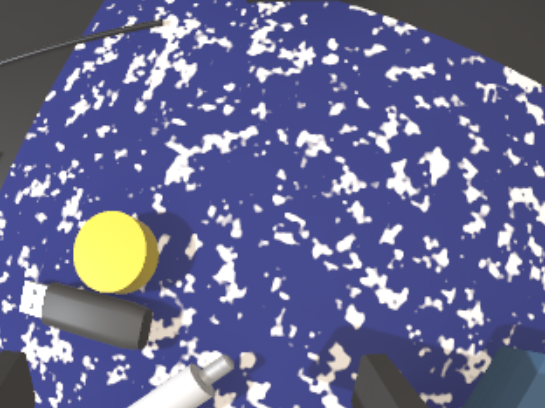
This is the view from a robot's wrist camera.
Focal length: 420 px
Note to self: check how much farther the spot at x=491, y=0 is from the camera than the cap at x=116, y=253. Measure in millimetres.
24
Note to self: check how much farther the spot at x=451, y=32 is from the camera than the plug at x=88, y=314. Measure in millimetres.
24
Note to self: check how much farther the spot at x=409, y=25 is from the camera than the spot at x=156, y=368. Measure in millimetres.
22
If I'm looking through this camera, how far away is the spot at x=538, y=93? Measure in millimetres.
140
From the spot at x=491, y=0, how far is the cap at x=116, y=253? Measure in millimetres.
179
